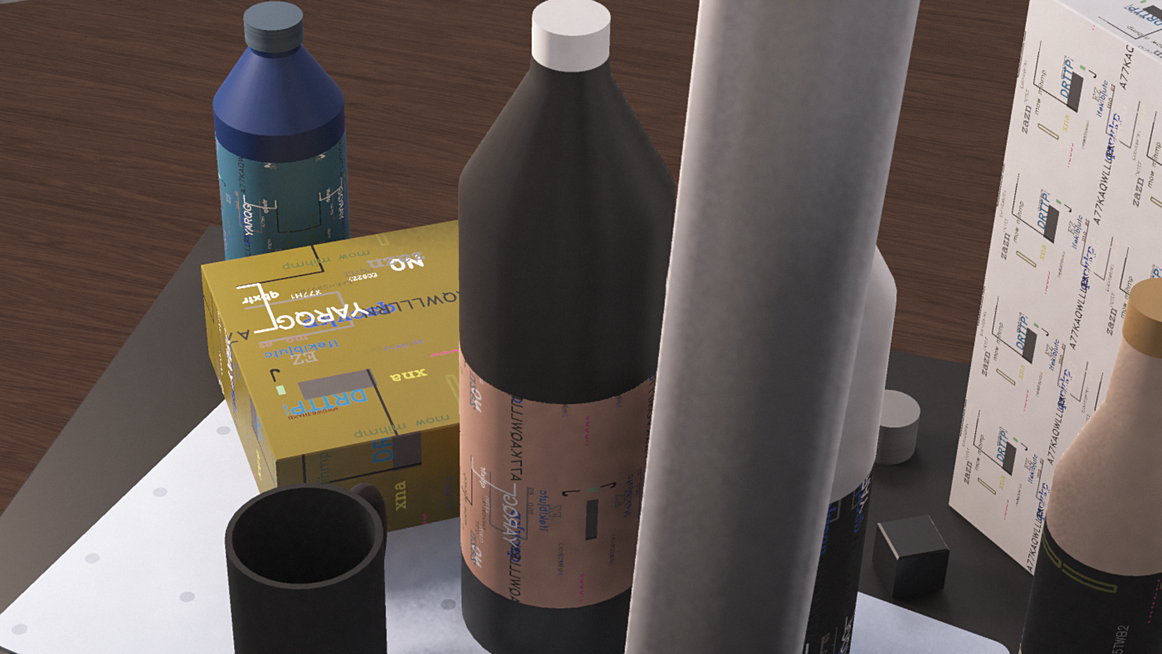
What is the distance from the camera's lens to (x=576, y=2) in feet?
2.937

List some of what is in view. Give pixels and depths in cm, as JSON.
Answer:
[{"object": "bottle", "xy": [559, 347], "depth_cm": 92.8}]

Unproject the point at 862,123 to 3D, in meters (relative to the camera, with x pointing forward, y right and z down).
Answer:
(0.507, 0.062, -0.045)

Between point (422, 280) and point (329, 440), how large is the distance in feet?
0.437

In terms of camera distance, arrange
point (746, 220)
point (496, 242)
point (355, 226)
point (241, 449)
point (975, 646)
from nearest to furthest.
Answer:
point (746, 220) → point (496, 242) → point (975, 646) → point (241, 449) → point (355, 226)

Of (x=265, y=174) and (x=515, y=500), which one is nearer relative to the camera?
(x=515, y=500)

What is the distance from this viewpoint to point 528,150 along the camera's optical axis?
0.897 meters

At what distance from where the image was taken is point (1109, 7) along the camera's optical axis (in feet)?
3.122

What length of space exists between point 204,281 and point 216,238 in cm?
12.9

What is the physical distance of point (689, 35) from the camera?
11.011ft

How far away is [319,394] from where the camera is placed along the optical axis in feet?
3.607

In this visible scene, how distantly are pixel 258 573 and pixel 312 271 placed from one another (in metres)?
0.228

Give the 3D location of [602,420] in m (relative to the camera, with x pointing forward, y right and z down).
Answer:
(0.955, 0.009, 0.039)

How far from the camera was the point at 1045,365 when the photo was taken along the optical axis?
1.040m

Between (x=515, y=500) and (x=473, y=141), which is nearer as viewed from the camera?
(x=515, y=500)

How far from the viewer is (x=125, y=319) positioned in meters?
2.775

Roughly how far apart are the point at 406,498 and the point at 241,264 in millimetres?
167

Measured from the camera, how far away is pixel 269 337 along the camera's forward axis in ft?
3.721
